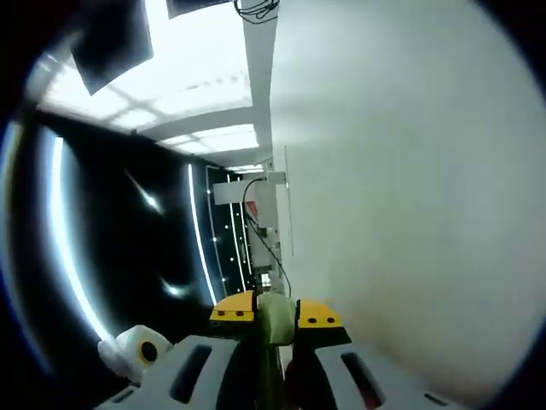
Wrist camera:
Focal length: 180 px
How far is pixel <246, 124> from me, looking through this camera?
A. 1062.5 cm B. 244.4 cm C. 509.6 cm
B
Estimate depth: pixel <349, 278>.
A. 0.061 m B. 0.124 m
B
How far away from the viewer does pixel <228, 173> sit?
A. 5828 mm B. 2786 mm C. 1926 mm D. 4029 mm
A
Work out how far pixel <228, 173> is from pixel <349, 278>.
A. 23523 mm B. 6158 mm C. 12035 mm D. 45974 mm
B
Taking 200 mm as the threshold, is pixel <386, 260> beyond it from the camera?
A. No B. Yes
A
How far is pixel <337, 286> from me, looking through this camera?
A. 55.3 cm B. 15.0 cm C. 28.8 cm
B
